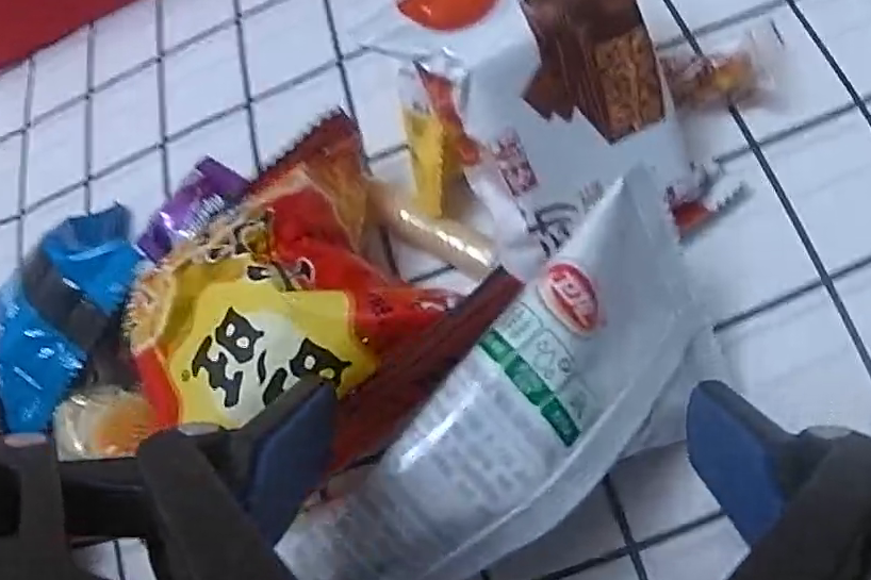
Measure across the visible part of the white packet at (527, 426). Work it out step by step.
Actual size ≈ 3.7 cm
Opposite edges: (460, 363), (593, 488)
Size in pixels = √((593 - 460)² + (488 - 363)²) = 183 px
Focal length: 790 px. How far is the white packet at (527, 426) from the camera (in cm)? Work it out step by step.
Depth = focal length · actual size / size in pixels = 790 · 3.7 / 183 = 16.0 cm
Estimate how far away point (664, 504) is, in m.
0.187
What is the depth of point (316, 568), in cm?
14.3
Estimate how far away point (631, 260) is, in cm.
16.7
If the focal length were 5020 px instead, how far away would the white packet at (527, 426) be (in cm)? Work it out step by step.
Depth = focal length · actual size / size in pixels = 5020 · 3.7 / 183 = 101.5 cm
